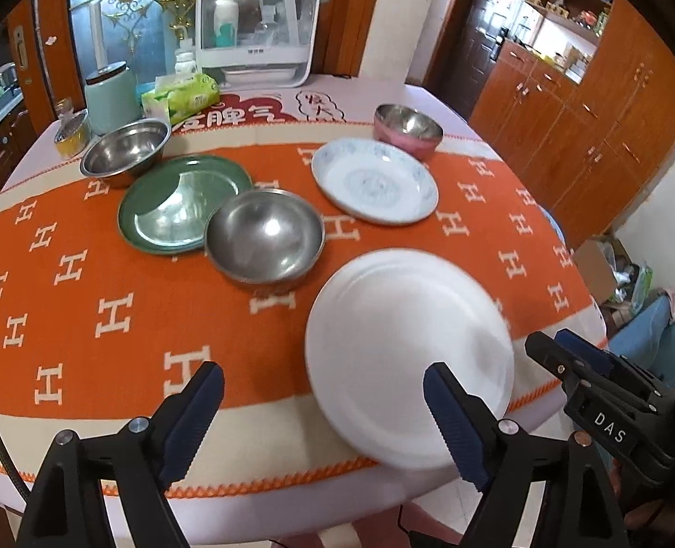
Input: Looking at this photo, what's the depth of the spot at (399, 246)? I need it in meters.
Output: Approximately 0.349 meters.
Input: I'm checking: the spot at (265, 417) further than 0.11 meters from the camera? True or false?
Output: true
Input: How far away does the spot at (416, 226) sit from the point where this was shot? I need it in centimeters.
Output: About 37.4 centimeters from the camera.
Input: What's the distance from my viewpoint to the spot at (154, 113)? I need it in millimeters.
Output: The camera is 408 millimeters from the spot at (154, 113).
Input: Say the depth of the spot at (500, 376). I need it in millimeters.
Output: The depth is 261 millimeters.
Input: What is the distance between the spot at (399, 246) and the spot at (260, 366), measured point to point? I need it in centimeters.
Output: ~21.3 centimeters
